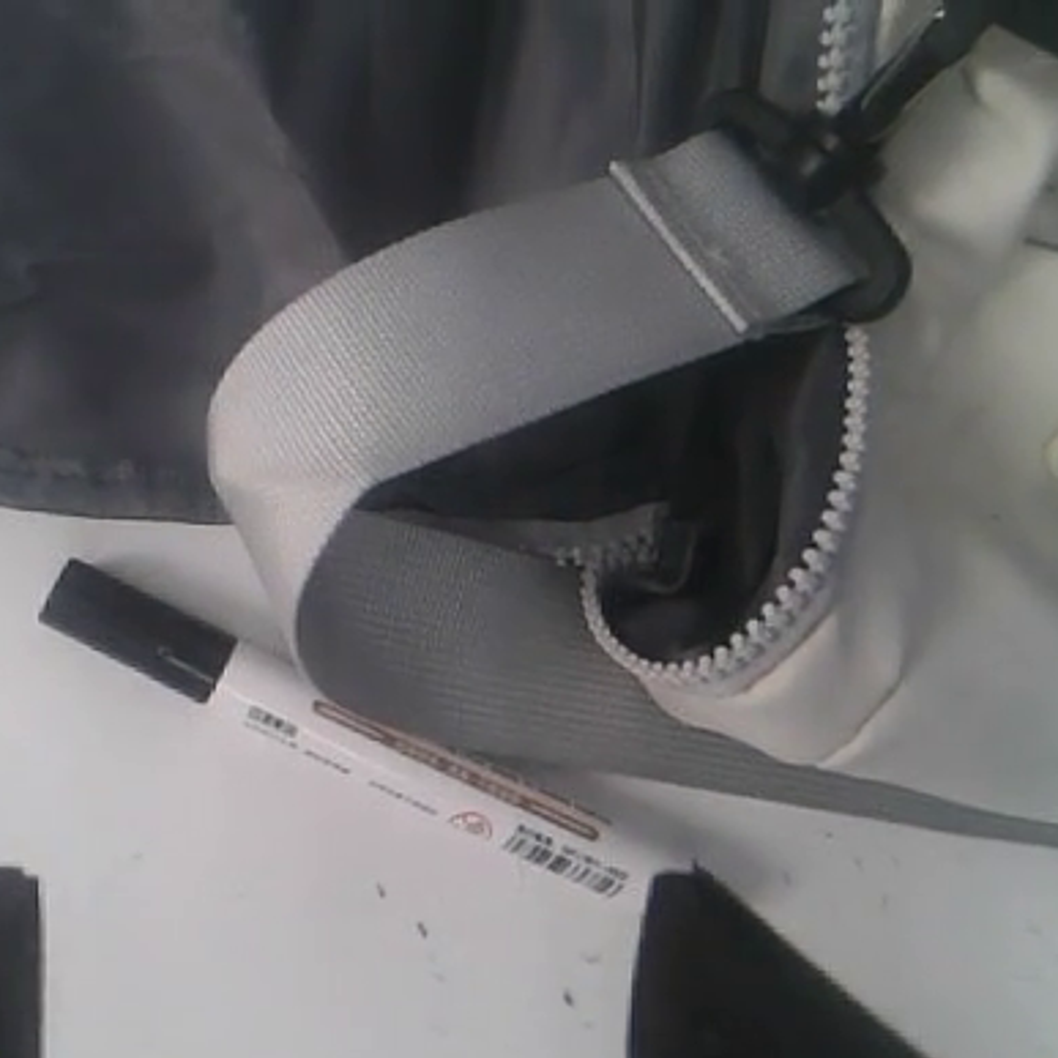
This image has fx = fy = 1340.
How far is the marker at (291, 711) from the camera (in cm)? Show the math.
True size ≈ 12.0 cm
Endpoints: (54, 595), (631, 878)
Size in pixels = √((631 − 54)² + (878 − 595)²) = 643 px
Depth = focal length × true size / size in pixels = 1340 × 12.0 / 643 = 25.0 cm
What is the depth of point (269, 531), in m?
0.217
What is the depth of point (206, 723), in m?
0.253
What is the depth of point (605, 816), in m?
0.261
